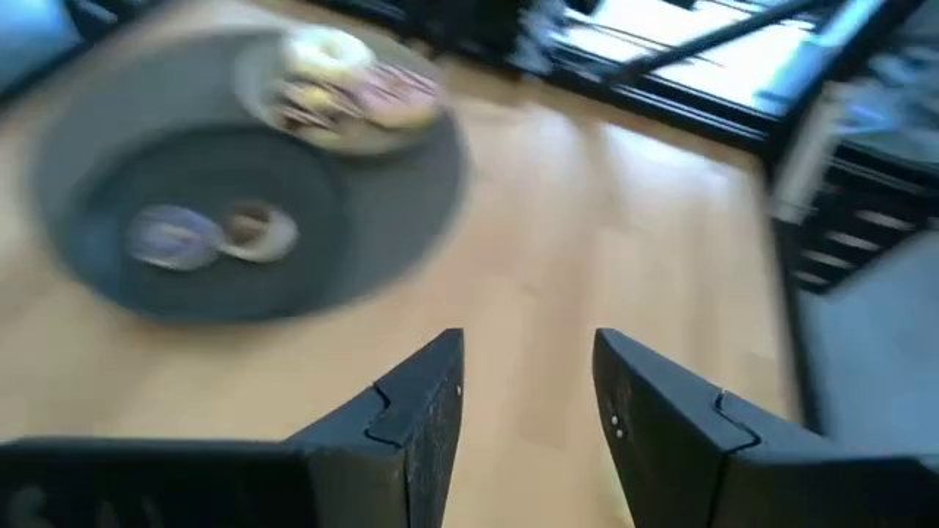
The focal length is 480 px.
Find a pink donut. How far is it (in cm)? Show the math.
Pixel: (399, 94)
Endpoints: (361, 85), (436, 114)
Apparent size = √((436 − 361)² + (114 − 85)²) = 80 px
Real size ≈ 8.0 cm
Distance from the camera = focal length × real size ÷ apparent size = 480 × 8.0 ÷ 80 = 48.0 cm
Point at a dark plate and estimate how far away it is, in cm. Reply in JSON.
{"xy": [203, 169], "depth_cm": 40.1}
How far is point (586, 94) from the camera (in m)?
0.613
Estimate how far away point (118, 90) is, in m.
0.447
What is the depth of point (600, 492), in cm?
33.1
